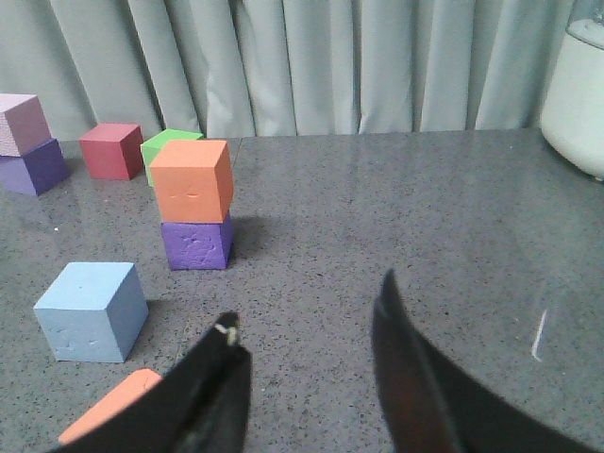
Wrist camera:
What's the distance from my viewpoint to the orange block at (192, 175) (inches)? approx. 16.8 inches
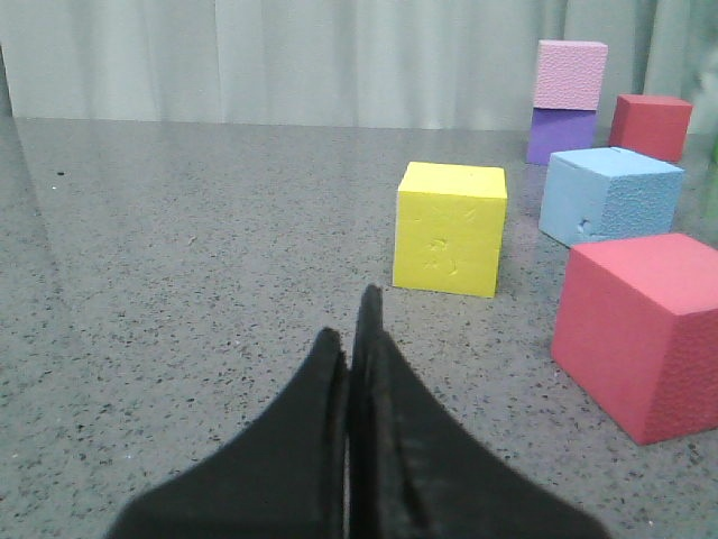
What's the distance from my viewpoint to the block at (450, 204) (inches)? approx. 11.9 inches
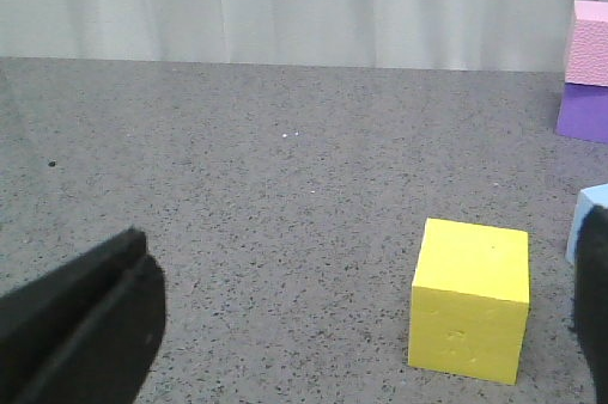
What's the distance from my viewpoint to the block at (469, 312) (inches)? approx. 12.0 inches
